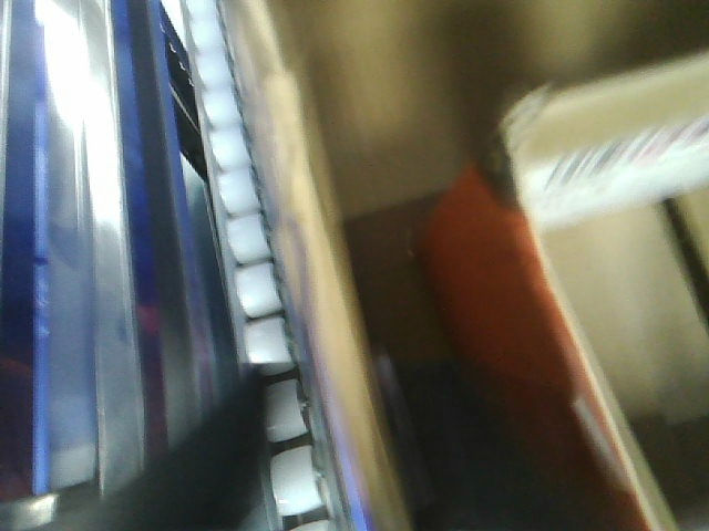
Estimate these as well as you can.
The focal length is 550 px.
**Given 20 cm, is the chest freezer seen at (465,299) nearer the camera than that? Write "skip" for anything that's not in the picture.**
skip

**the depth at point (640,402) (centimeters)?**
23.6 cm

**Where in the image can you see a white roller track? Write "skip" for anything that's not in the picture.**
(250,287)

